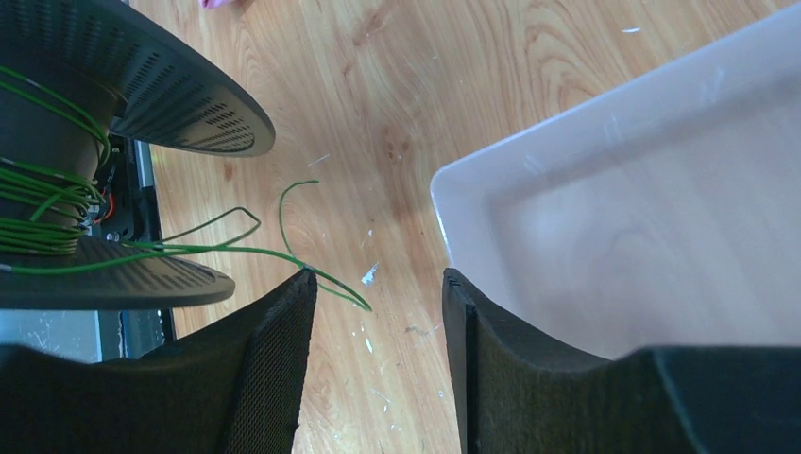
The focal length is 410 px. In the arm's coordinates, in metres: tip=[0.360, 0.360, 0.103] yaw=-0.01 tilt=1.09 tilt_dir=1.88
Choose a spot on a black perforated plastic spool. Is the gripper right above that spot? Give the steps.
Black perforated plastic spool: pixel (154, 283)
Going straight down, the gripper lands at: (468, 278)
Error right in the picture ≈ -0.035 m
Error up in the picture ≈ -0.001 m
Picture right, in the arm's axes = (cos(yaw), sin(yaw)) = (cos(-0.01), sin(-0.01)) = (1.000, -0.010)
Picture up, in the arm's axes = (-sin(yaw), cos(yaw)) = (0.010, 1.000)
Move = error right * picture right + error up * picture up = -0.035 * (1.000, -0.010) + (-0.001) * (0.010, 1.000) = (-0.035, -0.001) m
Goal = tip + move = (0.360, 0.360) + (-0.035, -0.001) = (0.325, 0.359) m
Distance to move = sqrt((-0.035)^2 + (-0.001)^2) = 0.035 m
Lined up (within 0.02 m)? 0.035 >= 0.02, so no
